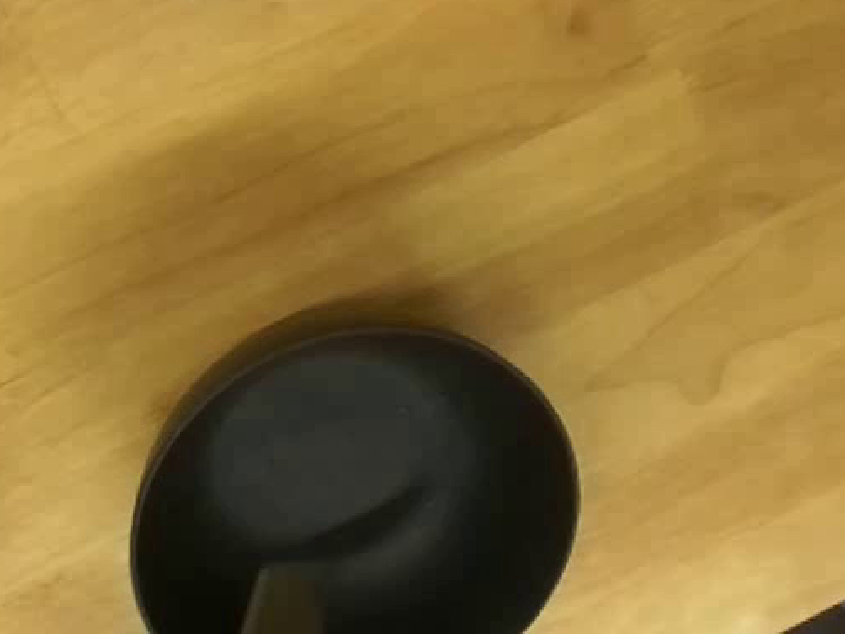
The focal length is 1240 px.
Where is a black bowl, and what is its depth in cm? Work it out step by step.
Location: (361, 461)
Endpoints: (155, 454), (558, 579)
Apparent size = sqrt((558 - 155)^2 + (579 - 454)^2) = 422 px
True size ≈ 16.3 cm
Distance = focal length * true size / apparent size = 1240 * 16.3 / 422 = 47.9 cm
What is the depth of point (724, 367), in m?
0.54
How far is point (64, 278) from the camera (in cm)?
44.5
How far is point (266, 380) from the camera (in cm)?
48.0
